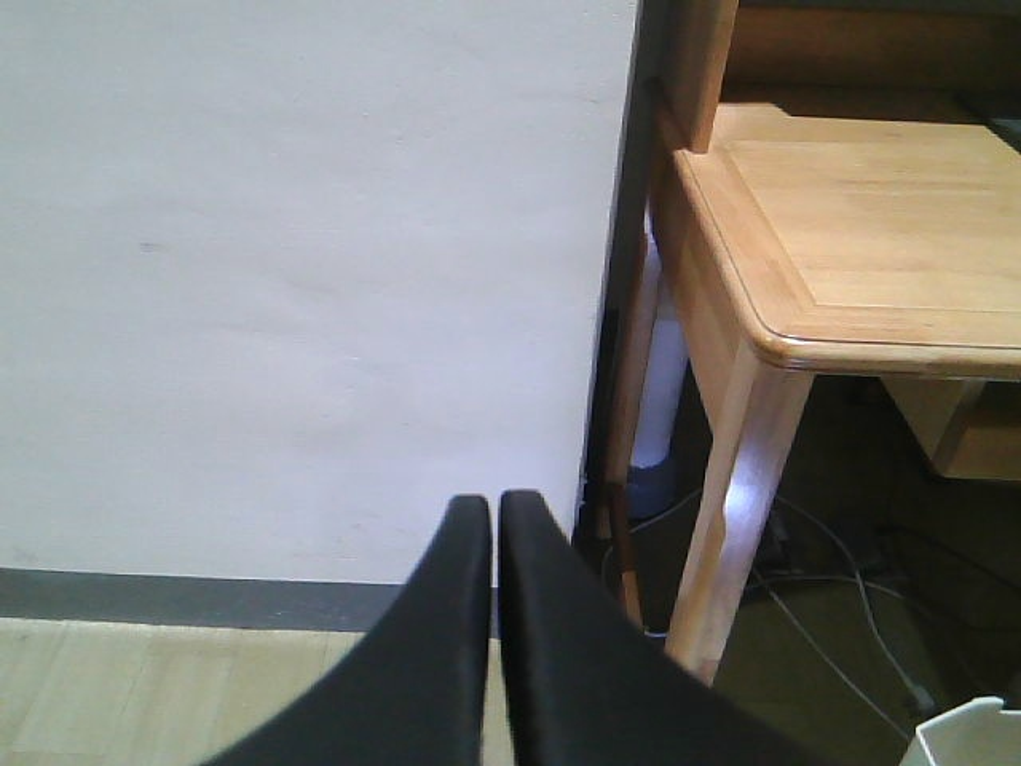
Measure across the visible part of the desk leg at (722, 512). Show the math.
True size ≈ 5.1 cm
Opposite edges: (700, 505), (764, 526)
Apparent size = √((764 − 700)² + (526 − 505)²) = 67 px
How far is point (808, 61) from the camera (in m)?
0.885
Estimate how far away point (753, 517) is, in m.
0.603
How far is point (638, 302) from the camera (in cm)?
102.5
